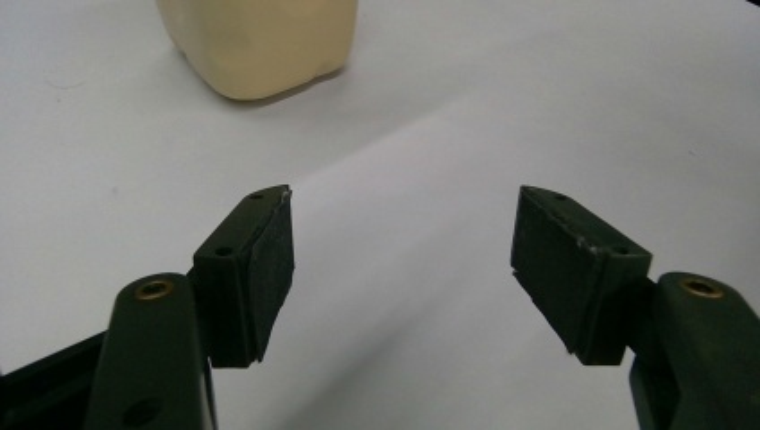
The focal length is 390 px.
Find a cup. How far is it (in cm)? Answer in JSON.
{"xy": [260, 45], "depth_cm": 17.0}
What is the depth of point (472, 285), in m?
0.160
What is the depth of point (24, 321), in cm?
12.6
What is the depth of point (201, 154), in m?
0.177
